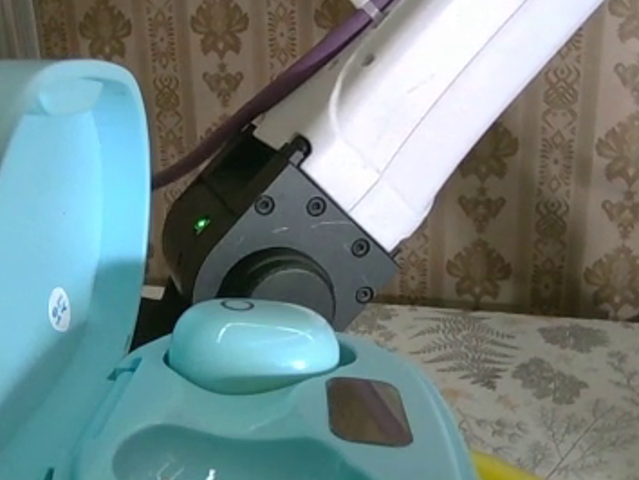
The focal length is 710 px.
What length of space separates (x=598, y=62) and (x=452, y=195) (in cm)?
18.9

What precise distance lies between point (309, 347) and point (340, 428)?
1.5 centimetres

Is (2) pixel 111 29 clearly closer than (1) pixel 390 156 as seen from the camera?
No

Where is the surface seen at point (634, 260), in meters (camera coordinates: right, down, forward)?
(0.319, 0.021, 0.742)

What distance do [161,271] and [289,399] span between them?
0.763 m

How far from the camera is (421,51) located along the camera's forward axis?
0.234 metres

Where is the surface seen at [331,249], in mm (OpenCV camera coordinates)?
(4, 3, 235)

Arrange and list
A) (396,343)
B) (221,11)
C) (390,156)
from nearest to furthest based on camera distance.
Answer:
(390,156)
(396,343)
(221,11)

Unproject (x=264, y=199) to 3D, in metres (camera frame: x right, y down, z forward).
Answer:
(-0.018, -0.013, 0.222)

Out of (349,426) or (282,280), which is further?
(282,280)

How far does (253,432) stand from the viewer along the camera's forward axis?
0.069m

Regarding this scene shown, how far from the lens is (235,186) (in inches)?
9.50

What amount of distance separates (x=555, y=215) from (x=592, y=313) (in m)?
0.116

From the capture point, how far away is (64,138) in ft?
0.245

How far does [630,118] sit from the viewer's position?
2.293ft

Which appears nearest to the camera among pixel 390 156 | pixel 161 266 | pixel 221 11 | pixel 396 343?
pixel 390 156

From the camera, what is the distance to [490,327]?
699mm

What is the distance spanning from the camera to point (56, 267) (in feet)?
0.259

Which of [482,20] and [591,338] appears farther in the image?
[591,338]

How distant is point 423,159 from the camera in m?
0.242

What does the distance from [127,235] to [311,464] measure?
0.137ft

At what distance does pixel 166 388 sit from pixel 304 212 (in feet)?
0.507

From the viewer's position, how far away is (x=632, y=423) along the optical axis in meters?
0.543
